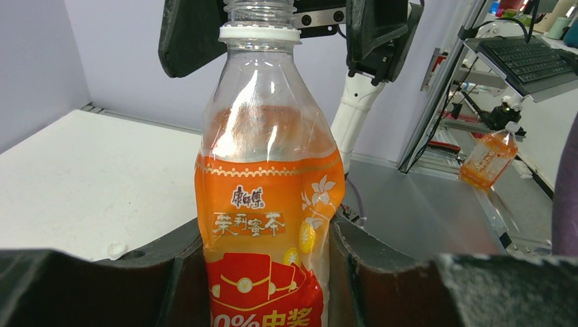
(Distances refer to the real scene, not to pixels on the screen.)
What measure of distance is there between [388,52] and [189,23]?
429 mm

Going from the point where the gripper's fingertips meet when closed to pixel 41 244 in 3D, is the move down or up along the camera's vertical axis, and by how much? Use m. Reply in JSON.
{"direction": "down", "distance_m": 0.126}

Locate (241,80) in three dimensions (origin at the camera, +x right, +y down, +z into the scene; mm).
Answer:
(-15, -28, 95)

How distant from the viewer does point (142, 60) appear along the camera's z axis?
0.864 meters

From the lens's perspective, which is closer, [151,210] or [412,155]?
[151,210]

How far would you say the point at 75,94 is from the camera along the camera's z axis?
2.955 ft

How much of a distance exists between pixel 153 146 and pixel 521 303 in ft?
2.900

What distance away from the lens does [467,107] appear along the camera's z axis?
4.464 ft

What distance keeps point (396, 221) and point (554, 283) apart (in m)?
0.748

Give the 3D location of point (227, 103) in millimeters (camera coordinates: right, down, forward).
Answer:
(-19, -20, 94)

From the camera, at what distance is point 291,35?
0.332 feet

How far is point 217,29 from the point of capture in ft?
0.537

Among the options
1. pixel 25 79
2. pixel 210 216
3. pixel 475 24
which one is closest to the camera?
pixel 210 216

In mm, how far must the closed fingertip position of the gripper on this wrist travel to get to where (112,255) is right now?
526

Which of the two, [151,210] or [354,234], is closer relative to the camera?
[354,234]

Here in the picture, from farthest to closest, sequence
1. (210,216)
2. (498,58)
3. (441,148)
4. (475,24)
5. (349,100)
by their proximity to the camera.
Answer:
1. (441,148)
2. (475,24)
3. (498,58)
4. (349,100)
5. (210,216)

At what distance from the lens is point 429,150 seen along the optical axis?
1036 millimetres

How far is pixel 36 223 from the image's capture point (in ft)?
1.874

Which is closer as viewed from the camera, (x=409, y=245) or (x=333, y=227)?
(x=333, y=227)

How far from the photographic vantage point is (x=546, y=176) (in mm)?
2405

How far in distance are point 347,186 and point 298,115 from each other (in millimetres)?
732

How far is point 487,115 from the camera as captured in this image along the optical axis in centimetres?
131.6

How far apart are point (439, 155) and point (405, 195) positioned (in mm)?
311

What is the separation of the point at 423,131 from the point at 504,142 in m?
0.231

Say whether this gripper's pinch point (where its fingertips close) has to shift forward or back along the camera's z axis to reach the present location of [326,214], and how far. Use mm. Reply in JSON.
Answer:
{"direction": "back", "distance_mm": 45}

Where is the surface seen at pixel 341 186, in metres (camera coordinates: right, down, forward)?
(0.020, 0.007, 0.111)

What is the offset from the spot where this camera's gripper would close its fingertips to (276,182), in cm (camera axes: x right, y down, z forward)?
(0.2, -1.2, -6.2)
